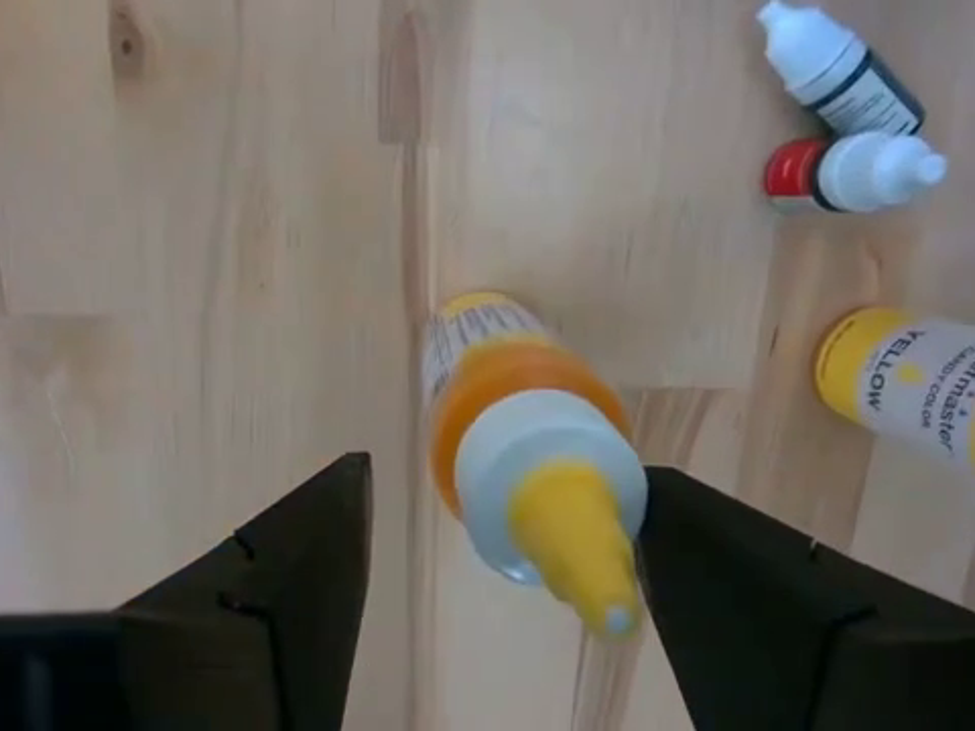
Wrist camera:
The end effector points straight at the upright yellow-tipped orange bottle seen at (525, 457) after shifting 0.000 meters right and 0.013 meters up.
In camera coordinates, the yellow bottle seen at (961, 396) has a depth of 0.143 meters.
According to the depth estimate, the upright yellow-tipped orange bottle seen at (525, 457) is 0.090 meters from the camera.
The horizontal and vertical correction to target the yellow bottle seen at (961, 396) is 0.102 meters right and 0.001 meters up.
